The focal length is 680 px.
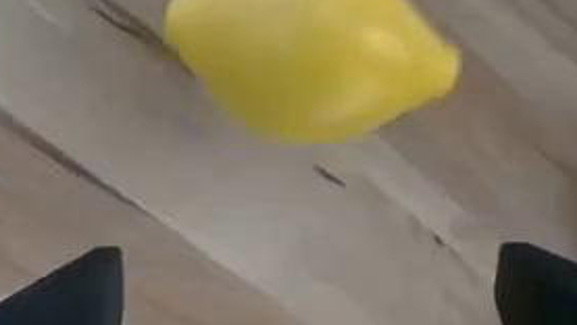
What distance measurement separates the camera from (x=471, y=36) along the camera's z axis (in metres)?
0.177

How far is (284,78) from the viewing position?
0.454 feet

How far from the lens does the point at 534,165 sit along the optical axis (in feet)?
0.634

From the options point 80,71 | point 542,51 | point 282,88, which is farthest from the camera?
point 542,51

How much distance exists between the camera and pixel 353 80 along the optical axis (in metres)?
0.139

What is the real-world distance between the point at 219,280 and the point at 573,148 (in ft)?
0.348

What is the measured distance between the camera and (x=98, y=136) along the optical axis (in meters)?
0.167

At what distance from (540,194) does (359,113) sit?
0.263ft

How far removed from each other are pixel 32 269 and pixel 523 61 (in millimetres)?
141

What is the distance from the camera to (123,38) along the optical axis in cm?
16.0

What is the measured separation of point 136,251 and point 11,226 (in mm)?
33

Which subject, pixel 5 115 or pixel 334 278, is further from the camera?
pixel 334 278

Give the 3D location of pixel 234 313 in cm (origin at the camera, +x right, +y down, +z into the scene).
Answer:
(-1.5, 4.3, 19.1)

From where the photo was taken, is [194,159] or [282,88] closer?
[282,88]

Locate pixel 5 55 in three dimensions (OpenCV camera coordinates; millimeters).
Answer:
(-67, -25, 157)

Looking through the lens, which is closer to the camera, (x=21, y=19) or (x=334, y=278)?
(x=21, y=19)

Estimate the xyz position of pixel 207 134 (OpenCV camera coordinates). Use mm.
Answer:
(-21, -7, 172)

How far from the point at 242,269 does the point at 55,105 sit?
67 mm

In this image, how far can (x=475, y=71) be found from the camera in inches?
7.10

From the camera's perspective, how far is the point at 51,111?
0.534 feet

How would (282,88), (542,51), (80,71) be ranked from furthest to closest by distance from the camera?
(542,51) → (80,71) → (282,88)

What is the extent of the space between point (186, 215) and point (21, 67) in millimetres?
56

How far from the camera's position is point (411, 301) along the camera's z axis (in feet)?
0.657
